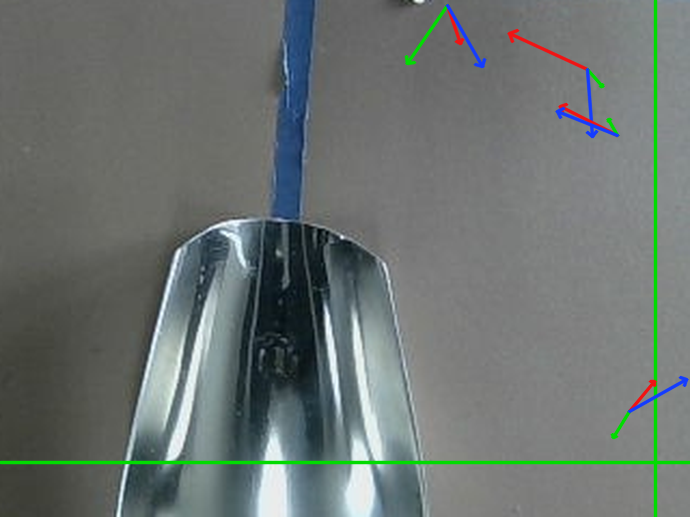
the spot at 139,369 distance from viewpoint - 34 cm.
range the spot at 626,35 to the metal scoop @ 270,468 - 19 cm.
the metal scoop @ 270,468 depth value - 32 cm.
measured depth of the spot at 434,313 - 35 cm.
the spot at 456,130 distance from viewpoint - 35 cm.
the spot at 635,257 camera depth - 36 cm.
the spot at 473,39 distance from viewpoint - 35 cm.
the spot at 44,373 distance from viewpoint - 33 cm.
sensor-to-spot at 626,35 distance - 36 cm.
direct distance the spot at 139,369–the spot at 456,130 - 14 cm.
